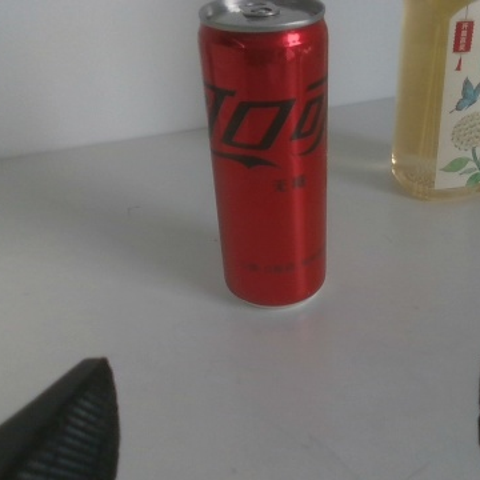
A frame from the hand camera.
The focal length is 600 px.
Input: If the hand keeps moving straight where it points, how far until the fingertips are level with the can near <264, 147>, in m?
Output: Approximately 0.156 m.
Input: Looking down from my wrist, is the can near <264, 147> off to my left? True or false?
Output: true
